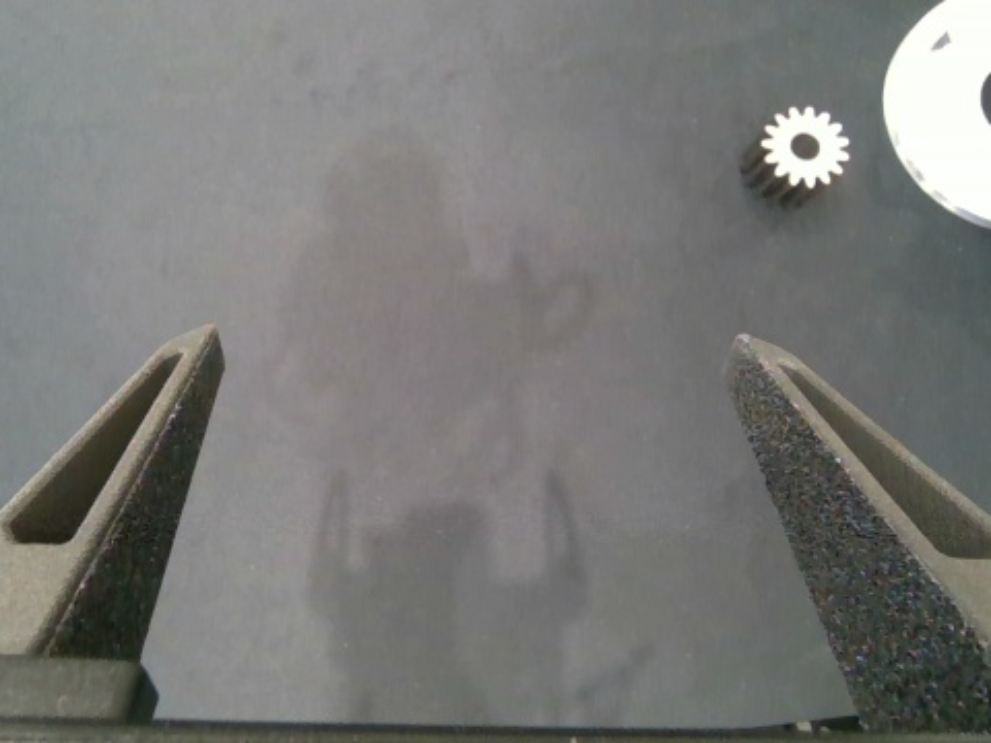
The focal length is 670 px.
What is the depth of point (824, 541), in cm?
9.4
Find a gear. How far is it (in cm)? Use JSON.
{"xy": [793, 162], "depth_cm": 32.5}
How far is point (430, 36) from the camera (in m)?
0.366
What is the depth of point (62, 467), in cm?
8.7
